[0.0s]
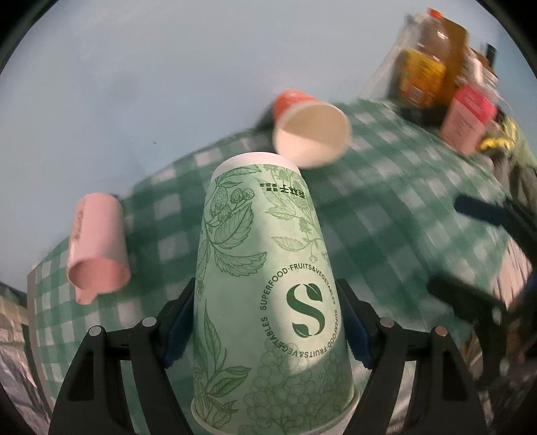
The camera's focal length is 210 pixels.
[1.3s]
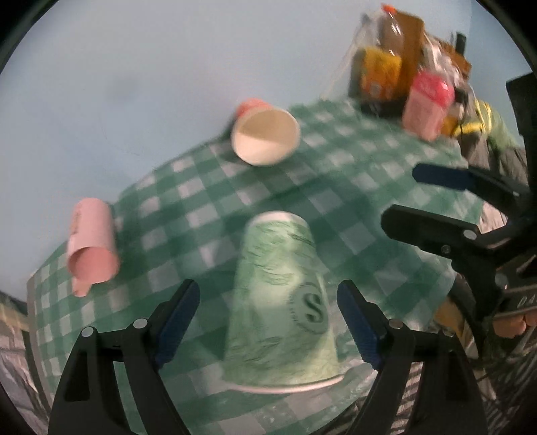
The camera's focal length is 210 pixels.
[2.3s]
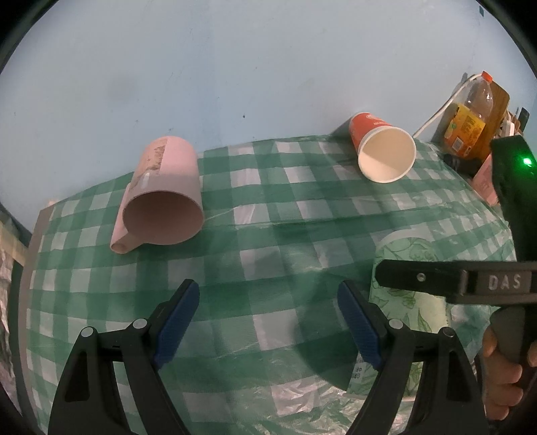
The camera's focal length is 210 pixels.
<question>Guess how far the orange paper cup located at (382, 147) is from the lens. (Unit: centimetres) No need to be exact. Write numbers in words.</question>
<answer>Twenty-six centimetres</answer>
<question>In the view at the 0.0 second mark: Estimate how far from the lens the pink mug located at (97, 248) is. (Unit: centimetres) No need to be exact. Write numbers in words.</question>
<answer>Fourteen centimetres</answer>
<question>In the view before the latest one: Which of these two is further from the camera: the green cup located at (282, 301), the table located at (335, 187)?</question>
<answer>The table</answer>
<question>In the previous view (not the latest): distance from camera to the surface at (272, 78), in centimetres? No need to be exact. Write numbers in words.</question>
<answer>Twenty-nine centimetres</answer>
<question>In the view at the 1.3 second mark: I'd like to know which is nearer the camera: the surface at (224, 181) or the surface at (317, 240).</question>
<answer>The surface at (317, 240)</answer>
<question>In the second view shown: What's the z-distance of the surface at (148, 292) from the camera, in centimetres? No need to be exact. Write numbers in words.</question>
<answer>Nineteen centimetres</answer>
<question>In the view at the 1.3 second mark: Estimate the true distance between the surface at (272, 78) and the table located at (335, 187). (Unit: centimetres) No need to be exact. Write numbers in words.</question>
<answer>Twenty-two centimetres</answer>
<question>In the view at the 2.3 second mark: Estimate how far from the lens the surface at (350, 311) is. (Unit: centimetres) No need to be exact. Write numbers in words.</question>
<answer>Nine centimetres</answer>
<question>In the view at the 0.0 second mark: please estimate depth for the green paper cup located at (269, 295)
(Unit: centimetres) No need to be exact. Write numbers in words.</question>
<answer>Six centimetres</answer>
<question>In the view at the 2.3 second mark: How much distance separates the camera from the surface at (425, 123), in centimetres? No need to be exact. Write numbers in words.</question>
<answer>Thirty-two centimetres</answer>
